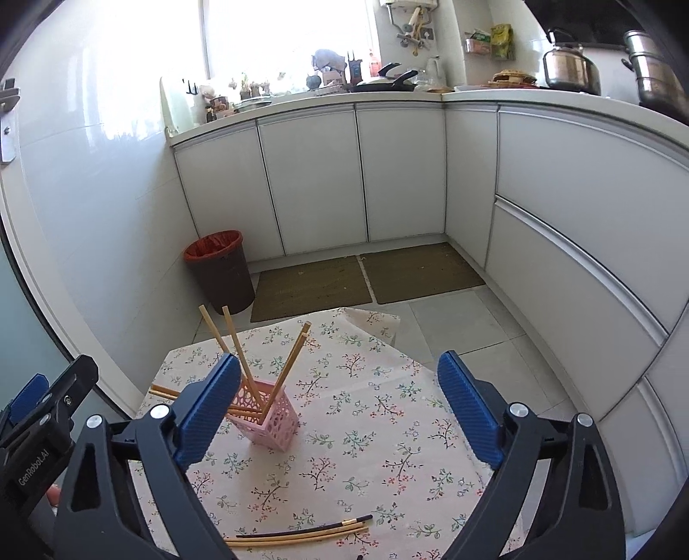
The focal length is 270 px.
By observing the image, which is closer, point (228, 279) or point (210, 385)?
point (210, 385)

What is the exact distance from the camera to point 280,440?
13.45 inches

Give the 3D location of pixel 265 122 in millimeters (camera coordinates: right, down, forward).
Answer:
(-304, -656, 902)

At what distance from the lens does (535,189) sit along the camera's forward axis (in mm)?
569

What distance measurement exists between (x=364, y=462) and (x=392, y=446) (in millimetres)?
50

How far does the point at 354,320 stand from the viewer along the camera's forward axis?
1.980ft

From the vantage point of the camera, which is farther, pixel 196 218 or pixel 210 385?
pixel 196 218

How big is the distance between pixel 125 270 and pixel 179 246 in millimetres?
372

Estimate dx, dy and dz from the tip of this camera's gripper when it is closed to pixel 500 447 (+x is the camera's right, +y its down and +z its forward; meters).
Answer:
(0.048, 0.013, -0.071)

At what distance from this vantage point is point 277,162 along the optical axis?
3.297ft

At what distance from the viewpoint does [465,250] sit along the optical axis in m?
1.10

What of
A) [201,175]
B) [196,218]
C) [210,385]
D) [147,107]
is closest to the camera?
[210,385]

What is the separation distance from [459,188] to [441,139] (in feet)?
0.79

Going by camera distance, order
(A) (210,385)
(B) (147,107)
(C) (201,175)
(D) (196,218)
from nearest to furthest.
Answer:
1. (A) (210,385)
2. (B) (147,107)
3. (C) (201,175)
4. (D) (196,218)

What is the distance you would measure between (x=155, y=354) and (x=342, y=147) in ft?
3.46

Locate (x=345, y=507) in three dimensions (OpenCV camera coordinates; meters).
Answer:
(0.008, 0.308, 0.271)

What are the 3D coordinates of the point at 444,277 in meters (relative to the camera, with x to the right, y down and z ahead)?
(0.461, -0.030, 1.109)

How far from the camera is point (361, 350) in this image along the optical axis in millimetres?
513

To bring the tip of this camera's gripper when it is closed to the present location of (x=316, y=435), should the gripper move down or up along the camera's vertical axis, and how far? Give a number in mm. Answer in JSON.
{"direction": "down", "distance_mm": 204}

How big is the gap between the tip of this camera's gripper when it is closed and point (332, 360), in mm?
390

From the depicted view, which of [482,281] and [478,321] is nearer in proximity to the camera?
[478,321]

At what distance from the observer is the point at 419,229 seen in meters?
1.27

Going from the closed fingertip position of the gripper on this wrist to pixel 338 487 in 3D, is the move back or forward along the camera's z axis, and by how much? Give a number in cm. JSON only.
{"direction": "forward", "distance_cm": 16.8}

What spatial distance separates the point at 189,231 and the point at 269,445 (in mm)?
1027

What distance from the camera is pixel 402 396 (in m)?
0.41

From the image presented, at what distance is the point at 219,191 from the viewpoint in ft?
3.41

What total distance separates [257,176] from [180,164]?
14.76 inches
